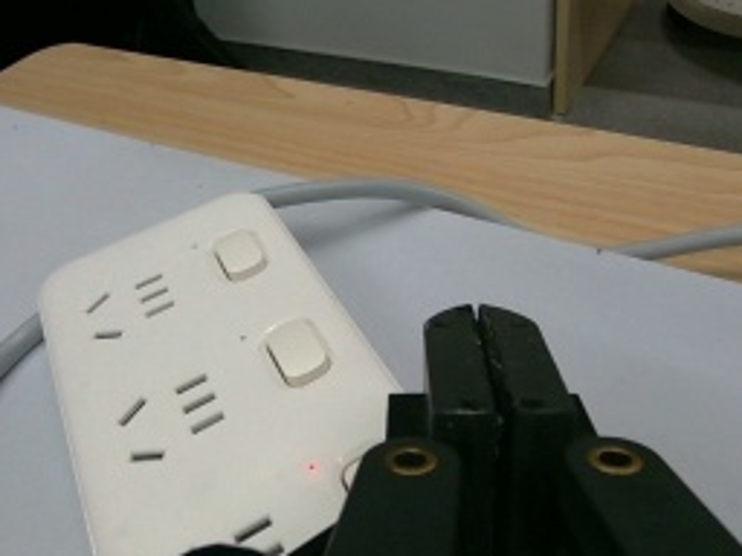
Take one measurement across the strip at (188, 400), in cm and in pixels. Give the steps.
Actual span ~ 6.9 cm
Opposite edges: (69, 449), (357, 333)
Span in the image = sqrt((357 - 69)**2 + (449 - 333)**2) = 310 px
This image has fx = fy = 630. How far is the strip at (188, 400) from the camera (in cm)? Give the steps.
Depth = focal length * actual span / span in the image = 630 * 6.9 / 310 = 14.0 cm
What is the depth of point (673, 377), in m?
0.167
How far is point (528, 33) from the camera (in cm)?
126.3
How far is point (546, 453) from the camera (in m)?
0.073
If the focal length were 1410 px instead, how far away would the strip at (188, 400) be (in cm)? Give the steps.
Depth = focal length * actual span / span in the image = 1410 * 6.9 / 310 = 31.4 cm
